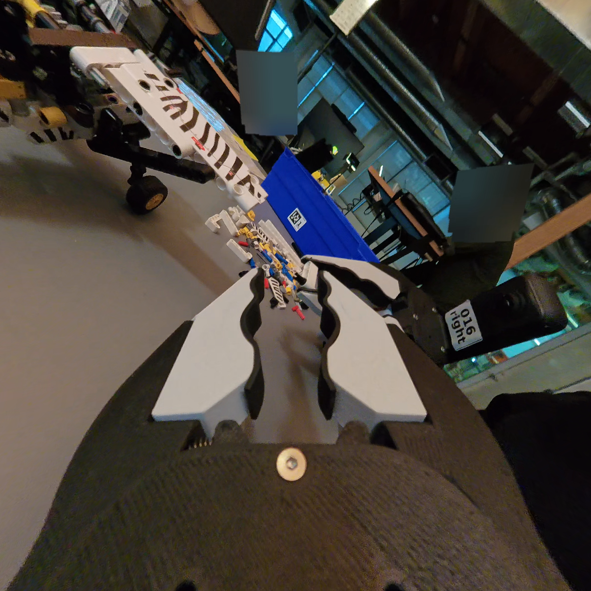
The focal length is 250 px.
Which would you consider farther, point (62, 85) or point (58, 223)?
point (58, 223)

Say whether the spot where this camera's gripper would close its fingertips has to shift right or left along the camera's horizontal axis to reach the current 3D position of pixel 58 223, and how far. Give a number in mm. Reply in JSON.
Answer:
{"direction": "left", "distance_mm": 138}

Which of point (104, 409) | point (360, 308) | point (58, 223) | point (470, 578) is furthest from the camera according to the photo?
point (58, 223)

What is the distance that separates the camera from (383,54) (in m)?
4.577

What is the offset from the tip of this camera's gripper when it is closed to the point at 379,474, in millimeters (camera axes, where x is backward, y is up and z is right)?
(104, -50, 16)

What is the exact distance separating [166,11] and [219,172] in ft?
15.997

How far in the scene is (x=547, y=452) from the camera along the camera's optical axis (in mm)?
228

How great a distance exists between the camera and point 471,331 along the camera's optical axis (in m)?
0.214

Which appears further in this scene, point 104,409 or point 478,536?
point 104,409

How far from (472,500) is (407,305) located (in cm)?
19.1

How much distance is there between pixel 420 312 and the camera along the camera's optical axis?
8.94 inches

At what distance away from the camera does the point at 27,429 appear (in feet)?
0.290

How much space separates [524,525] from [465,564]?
17 mm

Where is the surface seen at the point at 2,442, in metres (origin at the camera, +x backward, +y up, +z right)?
(-0.083, -0.049, -0.098)

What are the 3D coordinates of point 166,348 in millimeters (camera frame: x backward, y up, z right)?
(-82, -17, -42)

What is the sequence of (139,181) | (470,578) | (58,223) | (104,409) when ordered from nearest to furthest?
(470,578)
(104,409)
(58,223)
(139,181)

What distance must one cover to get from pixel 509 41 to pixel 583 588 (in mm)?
4480

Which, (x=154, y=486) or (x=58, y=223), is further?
(x=58, y=223)

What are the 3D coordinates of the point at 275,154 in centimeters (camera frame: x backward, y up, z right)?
(-271.6, 154.9, -22.1)

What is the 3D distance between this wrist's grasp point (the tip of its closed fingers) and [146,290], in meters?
0.099

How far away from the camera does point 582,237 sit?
117.74 inches

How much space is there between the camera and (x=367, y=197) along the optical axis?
1.927m

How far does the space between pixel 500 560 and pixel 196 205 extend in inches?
12.83

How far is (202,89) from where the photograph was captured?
88.42 inches

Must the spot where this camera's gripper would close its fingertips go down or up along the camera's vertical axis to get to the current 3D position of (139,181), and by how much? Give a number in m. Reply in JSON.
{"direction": "up", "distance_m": 0.071}

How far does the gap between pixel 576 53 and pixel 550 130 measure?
167.5cm

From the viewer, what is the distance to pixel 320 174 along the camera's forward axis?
163.03 inches
